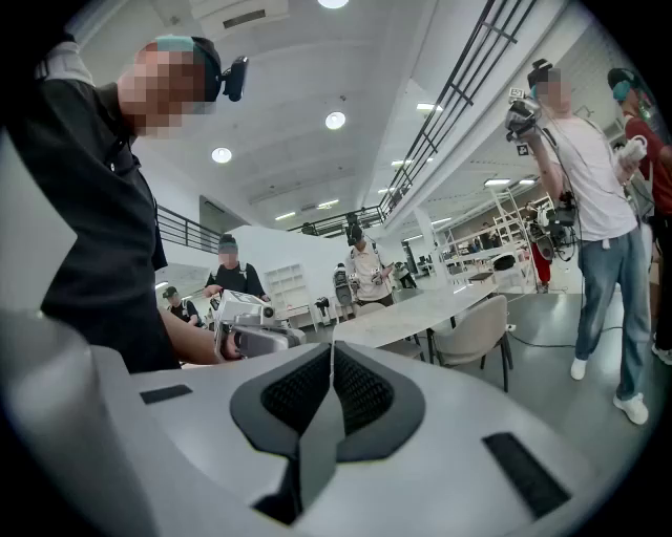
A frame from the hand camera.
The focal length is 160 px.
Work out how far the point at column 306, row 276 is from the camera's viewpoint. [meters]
about 4.41m
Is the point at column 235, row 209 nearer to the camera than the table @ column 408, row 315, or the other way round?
the table @ column 408, row 315
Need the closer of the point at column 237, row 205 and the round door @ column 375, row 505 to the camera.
I don't see a round door.
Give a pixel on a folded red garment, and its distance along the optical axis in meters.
The camera can't see the folded red garment from here.
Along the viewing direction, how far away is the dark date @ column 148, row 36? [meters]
No dark date in view, so I can't say.
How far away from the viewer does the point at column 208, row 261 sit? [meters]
about 3.57m
